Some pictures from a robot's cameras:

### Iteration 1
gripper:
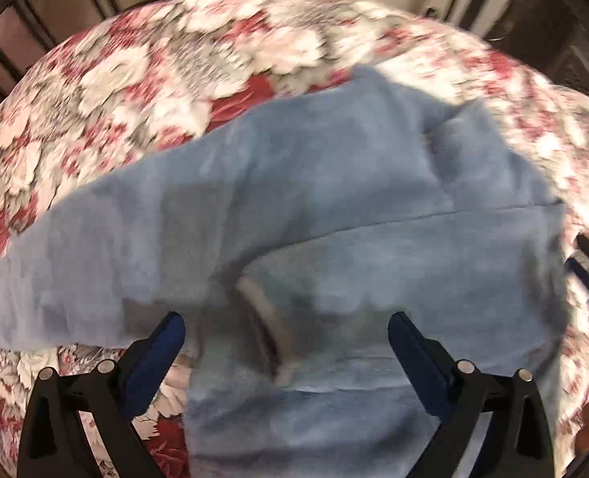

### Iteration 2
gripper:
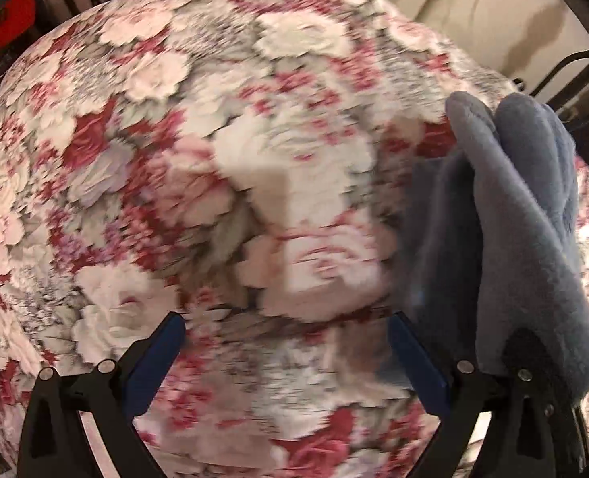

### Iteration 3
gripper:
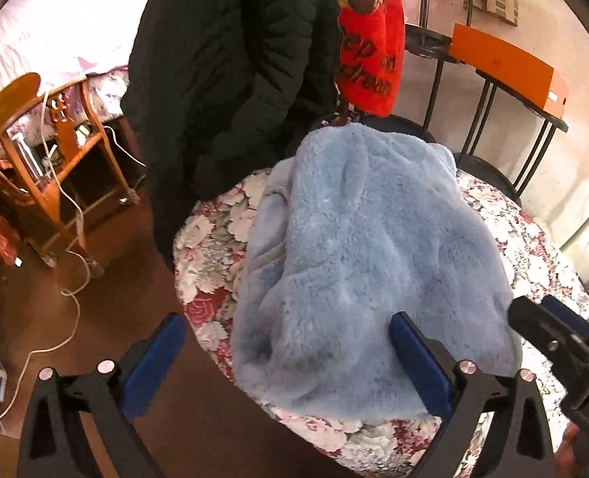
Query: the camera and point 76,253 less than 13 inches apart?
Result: no
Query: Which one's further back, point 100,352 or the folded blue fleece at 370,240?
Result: point 100,352
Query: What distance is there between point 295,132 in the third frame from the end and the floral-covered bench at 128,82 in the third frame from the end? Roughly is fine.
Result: roughly 8 inches
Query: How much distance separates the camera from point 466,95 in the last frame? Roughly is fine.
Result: roughly 28 inches
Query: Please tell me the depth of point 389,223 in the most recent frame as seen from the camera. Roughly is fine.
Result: roughly 5 inches
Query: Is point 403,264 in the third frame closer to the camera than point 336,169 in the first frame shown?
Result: yes
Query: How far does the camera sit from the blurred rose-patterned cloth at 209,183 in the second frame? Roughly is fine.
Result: roughly 6 inches
